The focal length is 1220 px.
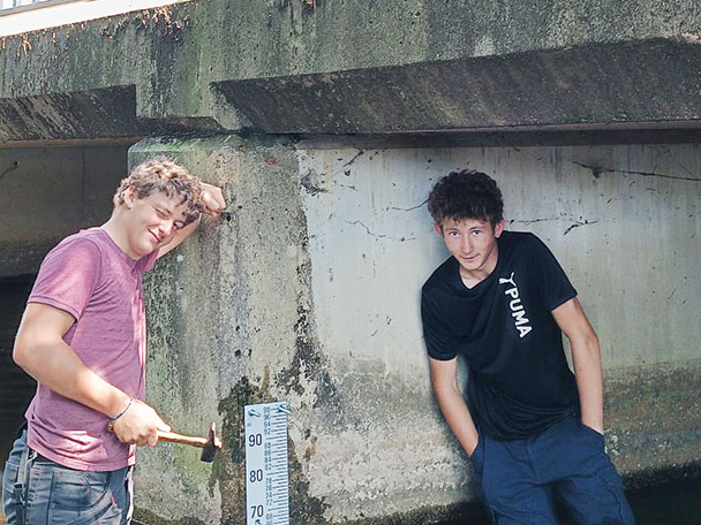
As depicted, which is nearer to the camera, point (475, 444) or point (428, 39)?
point (428, 39)

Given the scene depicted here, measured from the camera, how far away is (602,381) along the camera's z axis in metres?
5.24

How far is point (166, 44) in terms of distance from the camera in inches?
187

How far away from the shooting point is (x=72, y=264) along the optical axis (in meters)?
3.31

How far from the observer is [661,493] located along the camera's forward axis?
5716 millimetres

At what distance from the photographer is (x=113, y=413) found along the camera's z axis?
332 centimetres

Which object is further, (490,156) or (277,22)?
(490,156)

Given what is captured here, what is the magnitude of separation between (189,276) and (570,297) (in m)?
1.46

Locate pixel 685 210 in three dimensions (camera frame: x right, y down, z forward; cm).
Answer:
(160, -25, 594)

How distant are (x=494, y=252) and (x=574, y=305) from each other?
367 mm

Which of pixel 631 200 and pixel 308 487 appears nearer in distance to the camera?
pixel 308 487

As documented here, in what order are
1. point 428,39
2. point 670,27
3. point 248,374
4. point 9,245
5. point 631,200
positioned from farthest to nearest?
point 9,245 > point 631,200 > point 248,374 > point 428,39 > point 670,27

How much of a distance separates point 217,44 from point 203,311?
999 millimetres

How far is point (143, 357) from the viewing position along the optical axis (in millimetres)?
3613

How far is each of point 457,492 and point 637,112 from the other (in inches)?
87.7

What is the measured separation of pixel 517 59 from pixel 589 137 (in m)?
2.00

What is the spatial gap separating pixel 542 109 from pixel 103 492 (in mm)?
1748

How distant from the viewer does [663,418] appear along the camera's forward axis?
19.1 ft

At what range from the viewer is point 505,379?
4809 mm

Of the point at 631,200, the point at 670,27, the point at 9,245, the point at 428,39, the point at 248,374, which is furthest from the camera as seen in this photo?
the point at 9,245

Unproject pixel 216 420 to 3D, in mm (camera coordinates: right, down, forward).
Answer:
(-507, 599, 4567)

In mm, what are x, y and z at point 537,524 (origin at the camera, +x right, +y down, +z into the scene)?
(743, 1042, 4840)

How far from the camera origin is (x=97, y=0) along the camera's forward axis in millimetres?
5632
